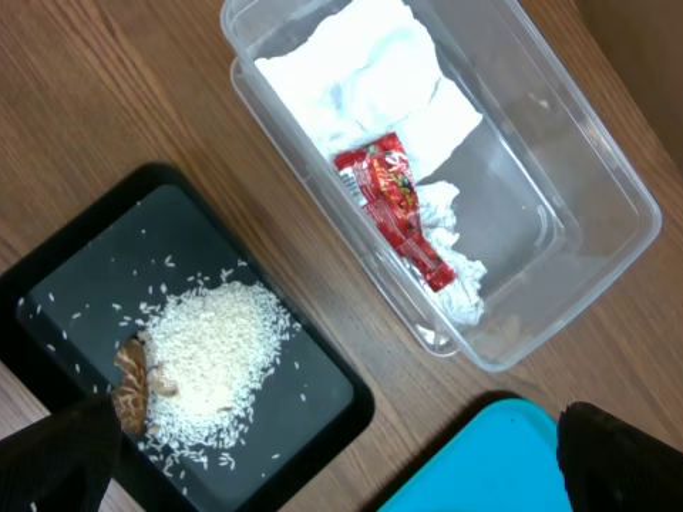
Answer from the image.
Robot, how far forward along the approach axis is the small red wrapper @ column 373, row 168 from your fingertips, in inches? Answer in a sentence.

Ignoring sideways offset, the small red wrapper @ column 373, row 168 is ahead of the fingertips along the gripper's pointing direction by 11.9 in.

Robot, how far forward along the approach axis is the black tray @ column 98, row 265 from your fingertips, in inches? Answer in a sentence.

Ignoring sideways offset, the black tray @ column 98, row 265 is ahead of the fingertips along the gripper's pointing direction by 10.3 in.

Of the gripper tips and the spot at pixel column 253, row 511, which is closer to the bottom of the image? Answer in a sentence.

The spot at pixel column 253, row 511 is closer to the bottom edge than the gripper tips.

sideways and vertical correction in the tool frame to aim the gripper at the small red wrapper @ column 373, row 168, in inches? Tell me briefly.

Move the gripper 1.0 in right and 1.1 in down.

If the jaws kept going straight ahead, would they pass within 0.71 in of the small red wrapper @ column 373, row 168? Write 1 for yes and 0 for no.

0

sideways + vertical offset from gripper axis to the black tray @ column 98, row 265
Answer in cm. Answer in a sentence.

It's 19.8 cm left and 9.8 cm down in the gripper's frame.

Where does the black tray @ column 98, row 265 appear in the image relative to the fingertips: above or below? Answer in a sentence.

In the image, the black tray @ column 98, row 265 is above the fingertips.

